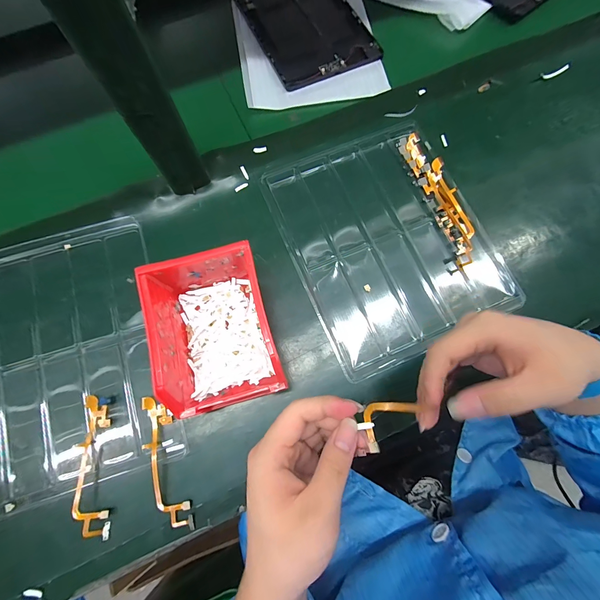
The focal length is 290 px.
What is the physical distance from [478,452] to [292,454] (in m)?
0.34

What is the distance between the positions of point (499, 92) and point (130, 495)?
2.221 ft

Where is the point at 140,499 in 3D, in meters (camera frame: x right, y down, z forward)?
(-0.155, 0.196, 0.286)

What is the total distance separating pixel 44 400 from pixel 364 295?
35.5 centimetres

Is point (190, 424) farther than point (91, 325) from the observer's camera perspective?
No

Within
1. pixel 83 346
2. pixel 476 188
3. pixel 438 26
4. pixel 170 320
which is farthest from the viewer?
pixel 438 26

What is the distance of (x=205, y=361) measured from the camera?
1.001ft

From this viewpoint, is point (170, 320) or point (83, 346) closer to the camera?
point (170, 320)

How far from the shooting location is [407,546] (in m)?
0.29

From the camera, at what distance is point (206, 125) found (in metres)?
0.41

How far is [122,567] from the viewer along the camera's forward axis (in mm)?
271

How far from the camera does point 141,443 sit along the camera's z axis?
29.3cm

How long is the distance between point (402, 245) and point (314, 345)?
15.8cm

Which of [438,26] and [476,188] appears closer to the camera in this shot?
[476,188]

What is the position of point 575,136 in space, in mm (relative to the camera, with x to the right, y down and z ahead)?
(373, -220, 389)

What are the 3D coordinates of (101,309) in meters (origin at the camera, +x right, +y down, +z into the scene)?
(-0.218, 0.012, 0.333)

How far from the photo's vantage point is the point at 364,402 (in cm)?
30.3

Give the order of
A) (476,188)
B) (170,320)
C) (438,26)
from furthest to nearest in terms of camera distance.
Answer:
(438,26), (476,188), (170,320)

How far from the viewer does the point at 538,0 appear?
466 mm

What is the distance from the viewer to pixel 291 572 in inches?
6.49

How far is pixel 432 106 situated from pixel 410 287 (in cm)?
27.3

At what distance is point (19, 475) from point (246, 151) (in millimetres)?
427

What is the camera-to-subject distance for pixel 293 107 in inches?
16.49
